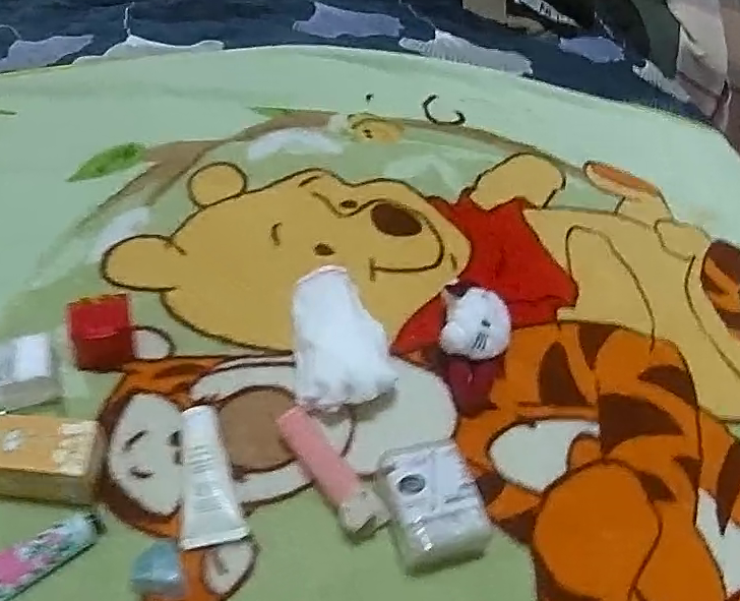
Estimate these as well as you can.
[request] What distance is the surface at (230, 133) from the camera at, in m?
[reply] 0.735 m
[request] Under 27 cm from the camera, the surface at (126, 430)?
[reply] no
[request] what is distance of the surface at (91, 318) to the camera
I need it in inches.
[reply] 18.0 in
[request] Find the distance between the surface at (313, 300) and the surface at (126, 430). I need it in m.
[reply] 0.180 m
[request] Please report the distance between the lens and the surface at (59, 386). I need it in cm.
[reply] 45.3 cm
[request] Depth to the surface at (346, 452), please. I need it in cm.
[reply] 45.5 cm
